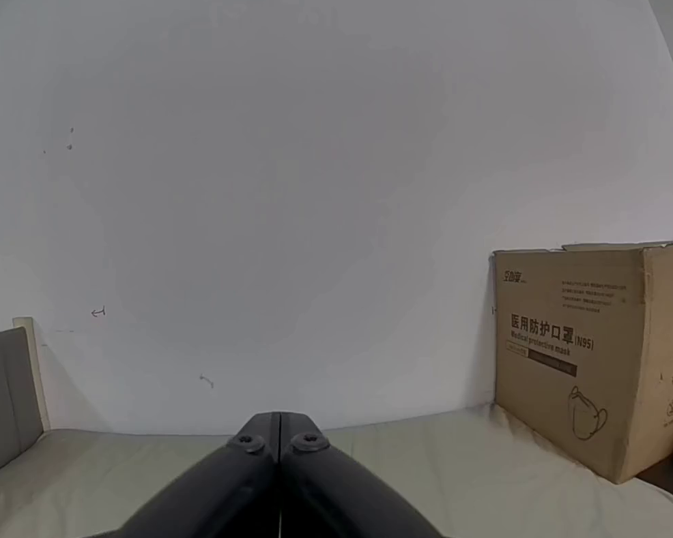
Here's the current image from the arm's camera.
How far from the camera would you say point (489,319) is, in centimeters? 122.0 centimeters
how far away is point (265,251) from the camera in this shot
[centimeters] 111.0 centimeters
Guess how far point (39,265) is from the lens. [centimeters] 100.2 centimeters
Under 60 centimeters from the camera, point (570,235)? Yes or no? no
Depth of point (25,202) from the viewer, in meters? 0.987 meters
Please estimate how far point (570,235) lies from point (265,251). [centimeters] 107.1 centimeters
